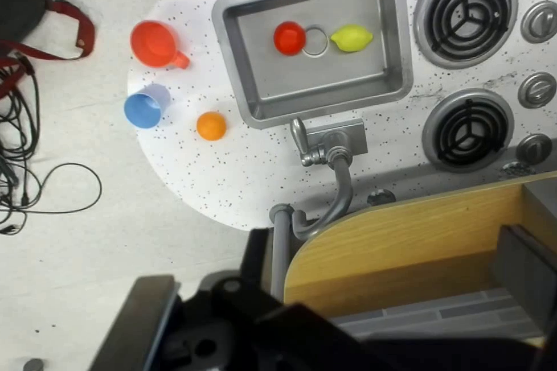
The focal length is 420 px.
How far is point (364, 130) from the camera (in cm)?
59.9
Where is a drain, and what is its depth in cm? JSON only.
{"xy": [316, 44], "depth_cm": 62.0}
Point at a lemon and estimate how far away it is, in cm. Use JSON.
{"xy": [351, 37], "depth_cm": 58.3}
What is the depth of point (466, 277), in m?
0.444
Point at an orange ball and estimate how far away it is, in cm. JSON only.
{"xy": [212, 122], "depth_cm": 58.8}
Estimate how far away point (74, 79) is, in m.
1.129
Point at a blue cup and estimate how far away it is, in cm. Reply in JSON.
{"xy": [146, 104], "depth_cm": 55.7}
